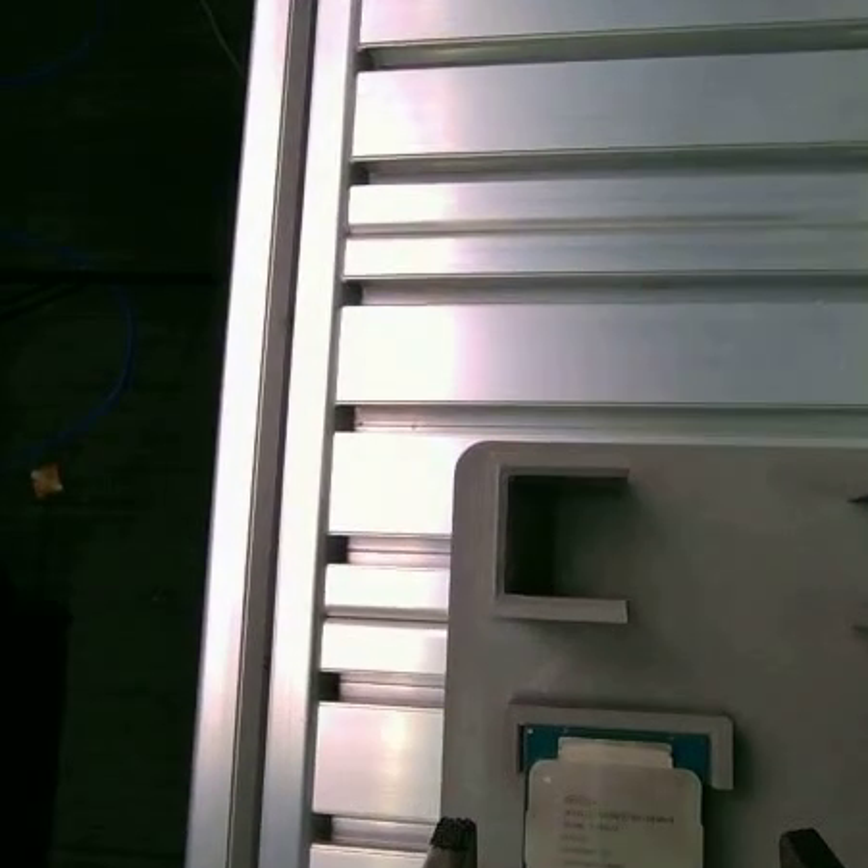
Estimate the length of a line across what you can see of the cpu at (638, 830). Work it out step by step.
Physical span ≈ 4.6 cm
Edges: (524, 830), (703, 830)
Span in the image = 703 - 524 = 179 px
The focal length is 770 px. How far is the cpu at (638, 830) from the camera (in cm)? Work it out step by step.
Distance from the camera = focal length * physical span / span in the image = 770 * 4.6 / 179 = 19.8 cm
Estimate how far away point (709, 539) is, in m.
0.211
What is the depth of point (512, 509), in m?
0.210
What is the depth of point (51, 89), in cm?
117.2
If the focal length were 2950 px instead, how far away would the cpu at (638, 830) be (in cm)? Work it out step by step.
Distance from the camera = focal length * physical span / span in the image = 2950 * 4.6 / 179 = 75.8 cm
